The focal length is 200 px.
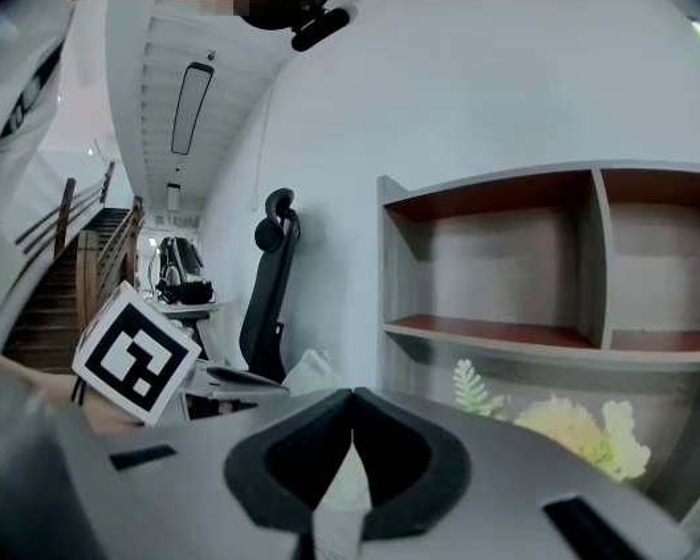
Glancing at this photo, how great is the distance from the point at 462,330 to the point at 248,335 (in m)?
0.751

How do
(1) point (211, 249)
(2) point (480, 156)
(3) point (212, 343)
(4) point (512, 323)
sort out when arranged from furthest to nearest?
(1) point (211, 249)
(3) point (212, 343)
(2) point (480, 156)
(4) point (512, 323)

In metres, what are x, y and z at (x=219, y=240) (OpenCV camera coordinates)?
(-1.348, -0.425, 1.858)

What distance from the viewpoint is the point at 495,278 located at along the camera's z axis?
0.316 metres

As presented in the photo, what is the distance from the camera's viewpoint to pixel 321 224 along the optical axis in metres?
0.667

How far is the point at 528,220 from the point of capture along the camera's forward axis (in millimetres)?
276

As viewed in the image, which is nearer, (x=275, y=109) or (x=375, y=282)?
(x=375, y=282)

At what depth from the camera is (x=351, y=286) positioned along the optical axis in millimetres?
564

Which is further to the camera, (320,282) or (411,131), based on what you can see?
(320,282)

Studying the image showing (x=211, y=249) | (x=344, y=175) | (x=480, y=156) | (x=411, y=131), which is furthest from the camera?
(x=211, y=249)

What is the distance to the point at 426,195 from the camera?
0.917 ft

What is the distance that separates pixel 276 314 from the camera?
507 millimetres

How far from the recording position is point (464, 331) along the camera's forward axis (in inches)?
10.18

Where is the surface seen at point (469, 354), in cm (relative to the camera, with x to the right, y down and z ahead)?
(22.7, 13.8, 33.3)

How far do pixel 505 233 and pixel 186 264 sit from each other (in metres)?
1.488

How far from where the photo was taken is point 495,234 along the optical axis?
317mm

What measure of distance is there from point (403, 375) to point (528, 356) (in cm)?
23.7

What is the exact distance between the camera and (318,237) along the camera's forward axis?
675 mm

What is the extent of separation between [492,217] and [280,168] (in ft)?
3.120

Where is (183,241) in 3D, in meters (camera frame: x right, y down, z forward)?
(-1.081, -0.263, 1.085)

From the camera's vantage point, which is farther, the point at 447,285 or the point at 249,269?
the point at 249,269

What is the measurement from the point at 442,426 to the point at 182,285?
1.069m

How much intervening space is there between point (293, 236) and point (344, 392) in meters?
0.449
